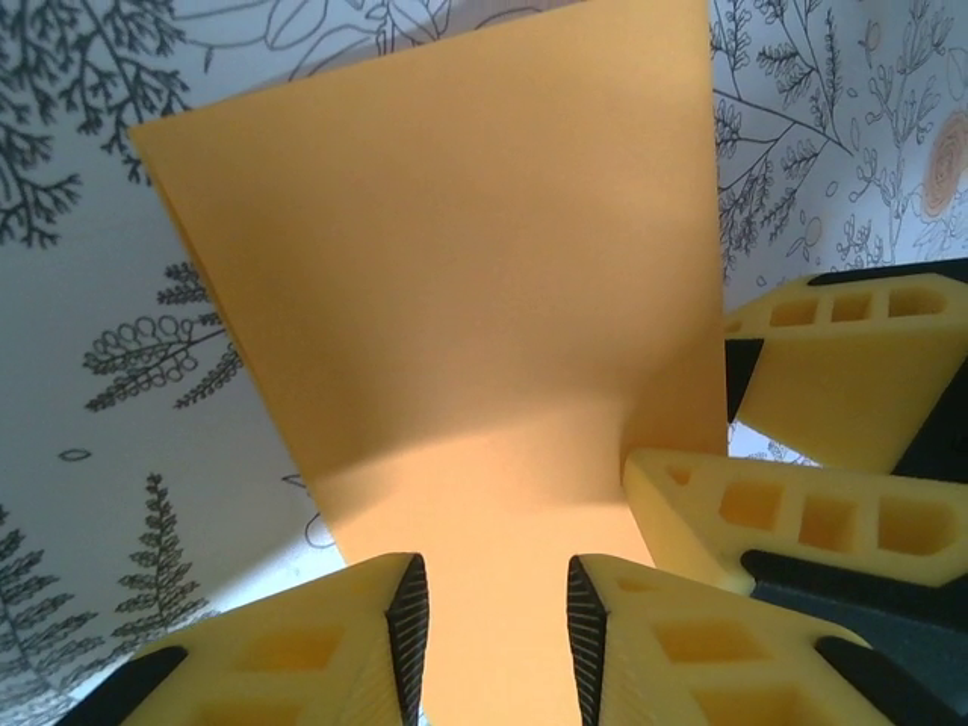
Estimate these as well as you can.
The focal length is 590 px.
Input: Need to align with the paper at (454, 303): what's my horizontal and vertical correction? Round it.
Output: Move 1 centimetre to the left and 4 centimetres up to align with the paper at (454, 303).
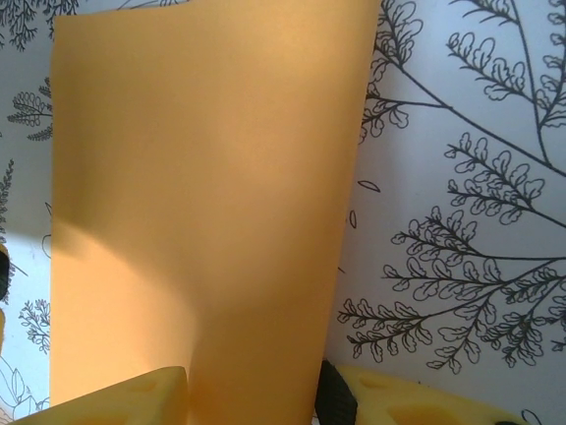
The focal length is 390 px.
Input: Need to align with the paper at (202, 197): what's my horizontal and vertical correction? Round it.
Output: Move 1 centimetre to the left and 4 centimetres up to align with the paper at (202, 197).
